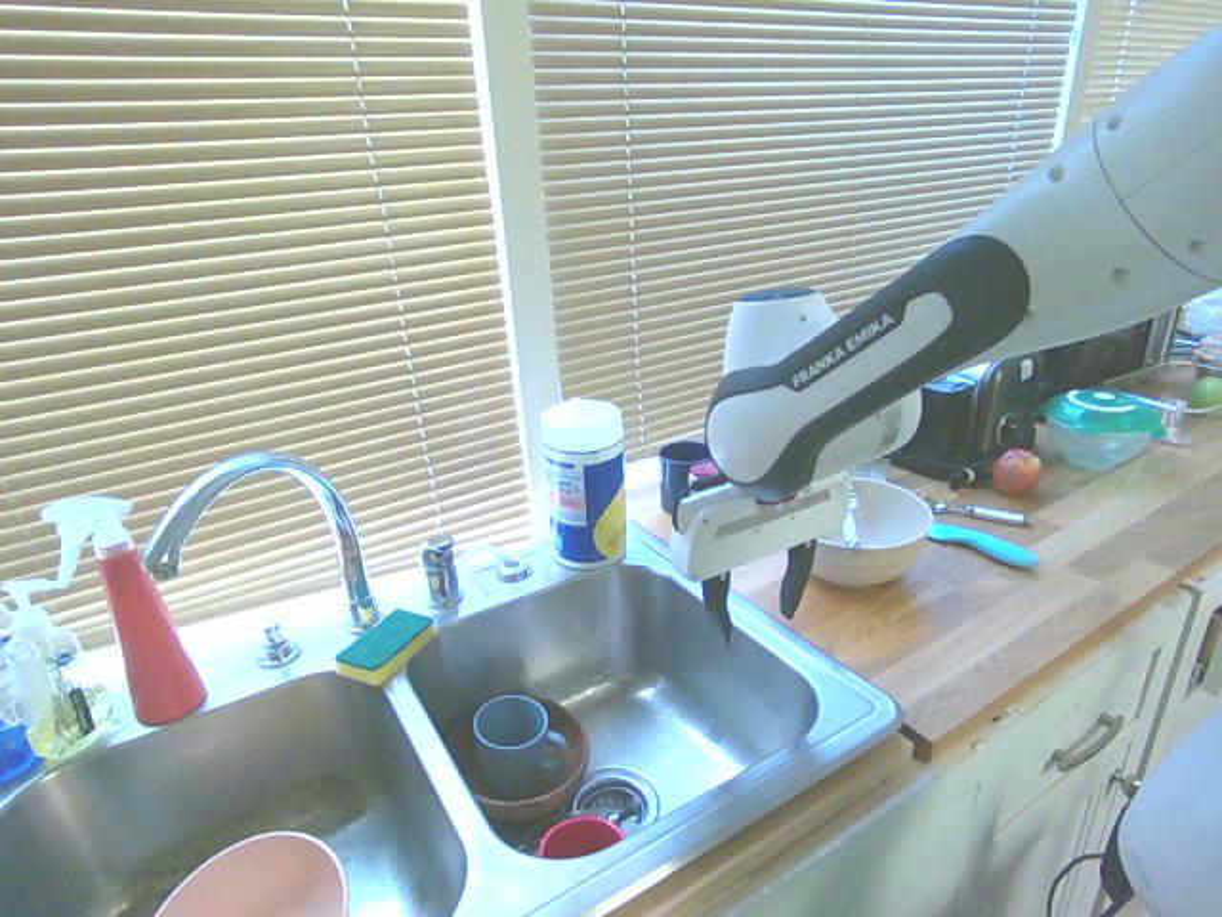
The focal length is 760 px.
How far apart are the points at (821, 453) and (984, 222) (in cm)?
17.7
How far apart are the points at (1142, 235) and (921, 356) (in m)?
0.115
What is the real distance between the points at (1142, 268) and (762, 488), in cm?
25.6
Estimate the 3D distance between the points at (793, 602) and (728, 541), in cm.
14.4
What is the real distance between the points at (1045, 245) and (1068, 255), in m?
0.012
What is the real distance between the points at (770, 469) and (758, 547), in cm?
20.9
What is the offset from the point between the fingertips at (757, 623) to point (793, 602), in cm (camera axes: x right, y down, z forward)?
3.8, -2.1, 0.2
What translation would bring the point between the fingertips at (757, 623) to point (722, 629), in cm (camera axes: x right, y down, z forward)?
-4.1, -0.2, -3.6
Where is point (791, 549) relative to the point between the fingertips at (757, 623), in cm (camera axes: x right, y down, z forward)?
3.2, -8.0, -1.5
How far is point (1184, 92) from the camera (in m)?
0.344
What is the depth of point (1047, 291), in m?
0.395
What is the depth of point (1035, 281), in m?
0.396
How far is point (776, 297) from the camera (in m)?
0.625
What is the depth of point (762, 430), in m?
0.523
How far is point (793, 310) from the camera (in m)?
0.613
